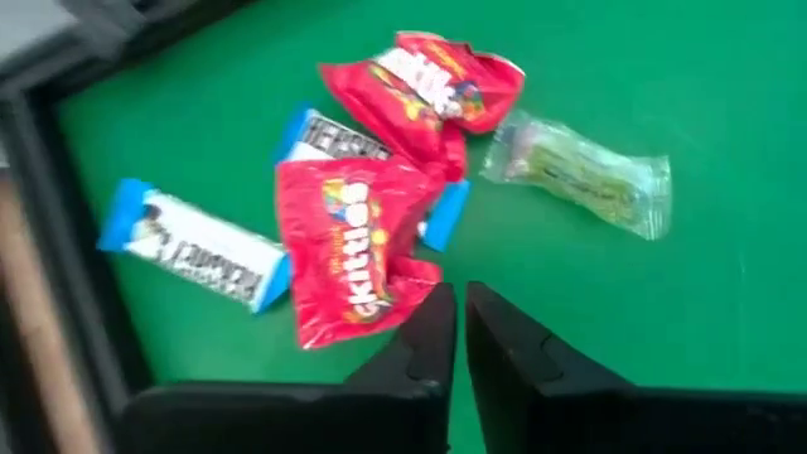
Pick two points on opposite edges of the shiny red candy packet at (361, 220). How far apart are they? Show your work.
Real size ≈ 6.9 cm
Edges: (358, 158), (367, 334)
Apparent size = sqrt((367 - 358)^2 + (334 - 158)^2) = 176 px
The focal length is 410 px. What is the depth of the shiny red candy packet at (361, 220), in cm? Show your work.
Depth = focal length * real size / apparent size = 410 * 6.9 / 176 = 16.1 cm
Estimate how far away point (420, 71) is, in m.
0.159
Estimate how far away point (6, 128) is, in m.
0.186
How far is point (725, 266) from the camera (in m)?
0.166
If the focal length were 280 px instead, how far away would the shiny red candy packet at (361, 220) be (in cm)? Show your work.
Depth = focal length * real size / apparent size = 280 * 6.9 / 176 = 11.0 cm
